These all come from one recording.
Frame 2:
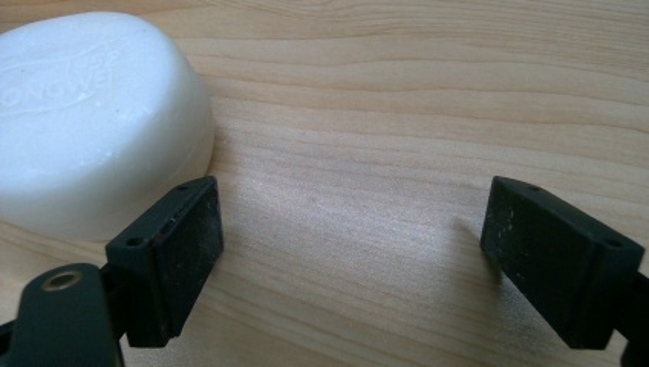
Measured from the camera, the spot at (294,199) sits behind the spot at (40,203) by 33 mm.
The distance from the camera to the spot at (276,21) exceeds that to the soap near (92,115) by 70 mm.
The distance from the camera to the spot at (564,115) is 124 mm.
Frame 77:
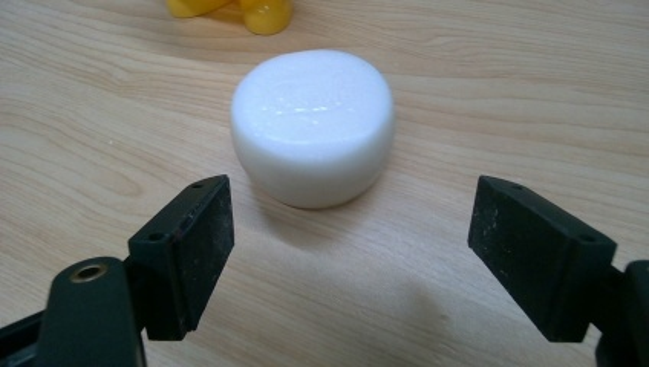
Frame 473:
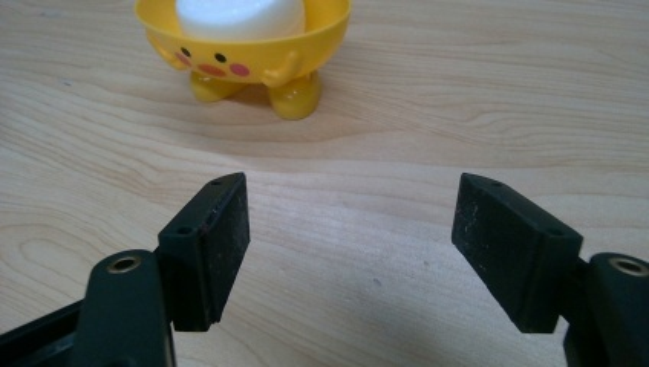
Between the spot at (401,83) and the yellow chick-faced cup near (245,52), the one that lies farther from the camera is the spot at (401,83).
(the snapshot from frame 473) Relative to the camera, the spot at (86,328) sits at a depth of 51 mm.
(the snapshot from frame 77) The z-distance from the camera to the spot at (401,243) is 131 mm.
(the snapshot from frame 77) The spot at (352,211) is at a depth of 139 mm.
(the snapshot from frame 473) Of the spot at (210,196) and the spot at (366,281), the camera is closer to the spot at (210,196).
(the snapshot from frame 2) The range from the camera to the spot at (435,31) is 146 mm.
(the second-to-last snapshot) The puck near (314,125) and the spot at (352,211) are 42 mm apart.
